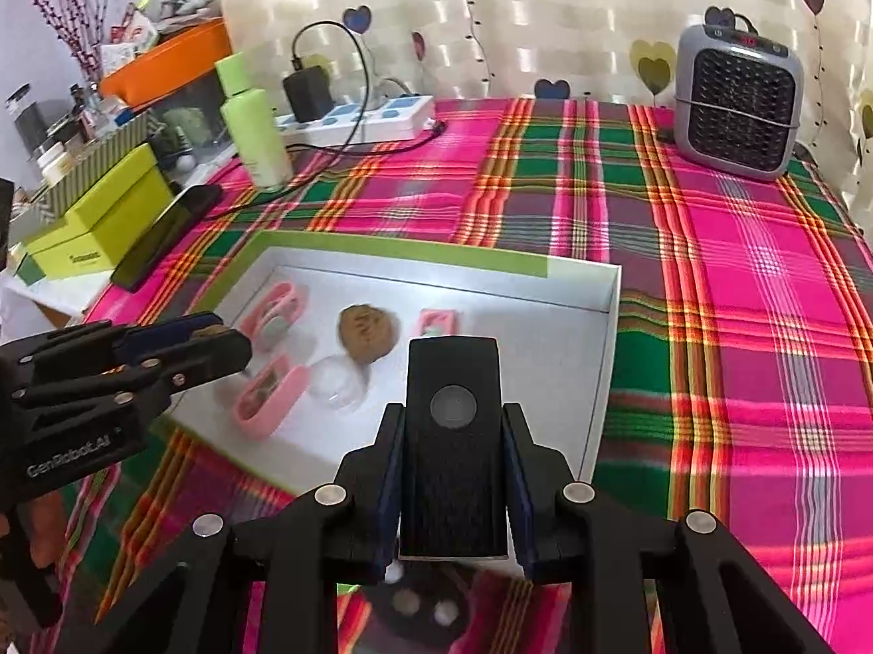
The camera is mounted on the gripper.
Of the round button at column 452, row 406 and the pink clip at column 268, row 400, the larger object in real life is the pink clip.
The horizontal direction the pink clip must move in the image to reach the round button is right.
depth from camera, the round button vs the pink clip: closer
